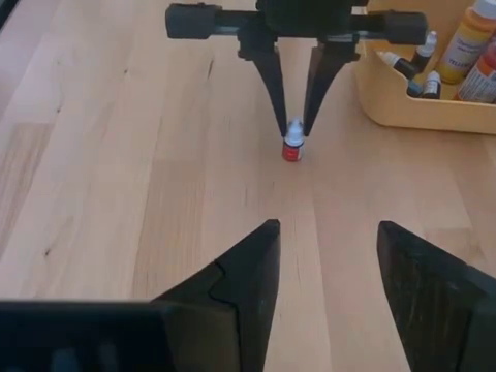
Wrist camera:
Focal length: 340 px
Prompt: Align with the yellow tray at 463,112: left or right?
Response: right

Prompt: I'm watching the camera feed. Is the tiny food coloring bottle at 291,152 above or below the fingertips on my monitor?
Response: above

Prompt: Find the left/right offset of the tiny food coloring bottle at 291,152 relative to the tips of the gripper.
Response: left 1.5 centimetres

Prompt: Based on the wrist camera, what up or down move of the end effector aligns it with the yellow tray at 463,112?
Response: up 1.3 centimetres

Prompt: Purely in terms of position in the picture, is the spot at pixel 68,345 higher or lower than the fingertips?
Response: lower

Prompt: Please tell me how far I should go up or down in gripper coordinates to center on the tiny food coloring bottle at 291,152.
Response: down 2.0 centimetres

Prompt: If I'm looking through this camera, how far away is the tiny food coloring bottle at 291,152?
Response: 29.7 centimetres

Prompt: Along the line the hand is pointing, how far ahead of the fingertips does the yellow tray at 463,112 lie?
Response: 21.4 centimetres

